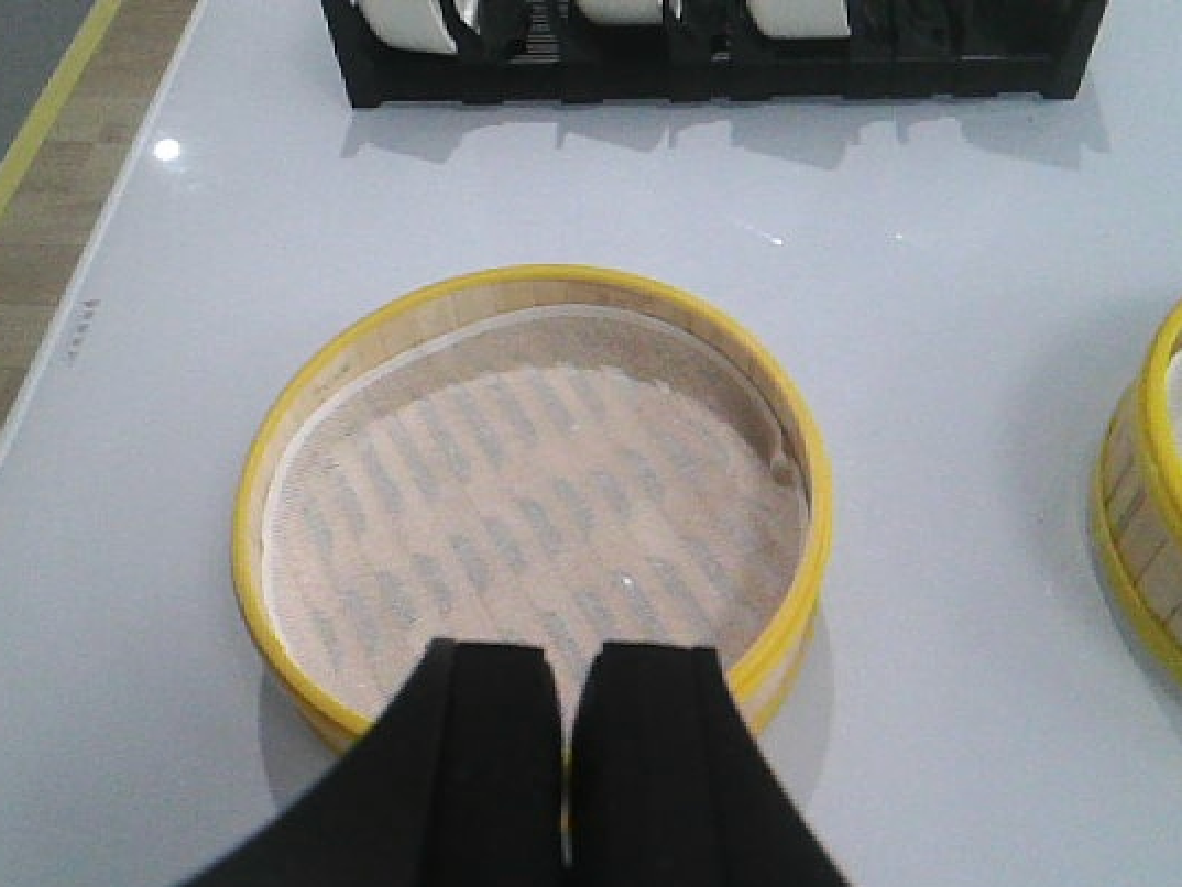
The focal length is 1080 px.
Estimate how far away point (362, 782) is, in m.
0.086
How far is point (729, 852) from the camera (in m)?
0.082
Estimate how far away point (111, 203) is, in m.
0.598
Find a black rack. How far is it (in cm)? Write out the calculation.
Location: (535, 49)
Edge pixels: (337, 53), (1088, 53)
Size in pixels = 1088 - 337 = 751 px
Physical size ≈ 40.0 cm
Depth = focal length * physical size / size in pixels = 1080 * 40.0 / 751 = 57.5 cm
